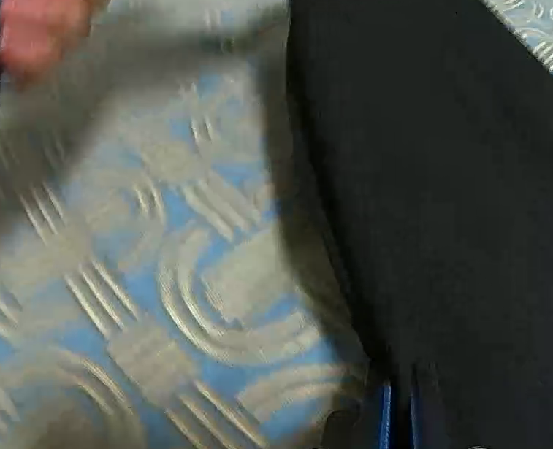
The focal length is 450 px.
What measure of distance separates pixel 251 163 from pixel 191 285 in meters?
0.054

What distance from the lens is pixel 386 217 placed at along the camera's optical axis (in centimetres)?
14.8

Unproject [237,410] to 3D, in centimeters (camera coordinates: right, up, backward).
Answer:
(-1.4, -5.4, -12.6)

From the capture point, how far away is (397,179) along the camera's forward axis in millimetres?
158

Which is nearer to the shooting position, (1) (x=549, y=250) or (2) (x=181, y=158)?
(1) (x=549, y=250)

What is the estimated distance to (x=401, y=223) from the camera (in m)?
0.147

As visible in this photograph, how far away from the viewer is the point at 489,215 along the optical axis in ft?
0.494

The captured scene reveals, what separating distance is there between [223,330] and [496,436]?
0.294 feet

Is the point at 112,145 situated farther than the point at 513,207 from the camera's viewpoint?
Yes

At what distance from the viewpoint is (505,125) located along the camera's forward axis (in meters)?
0.178

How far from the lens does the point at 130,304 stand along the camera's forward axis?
0.147 metres

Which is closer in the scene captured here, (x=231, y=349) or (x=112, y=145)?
(x=231, y=349)

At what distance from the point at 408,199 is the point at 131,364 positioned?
11.0 centimetres

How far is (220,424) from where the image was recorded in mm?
124

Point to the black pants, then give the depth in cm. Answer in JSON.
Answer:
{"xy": [494, 182], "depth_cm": 16.0}

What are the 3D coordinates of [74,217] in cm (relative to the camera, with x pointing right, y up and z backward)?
(-8.2, 0.4, -16.8)

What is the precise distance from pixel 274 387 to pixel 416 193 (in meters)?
0.083

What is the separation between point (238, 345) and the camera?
5.43 inches
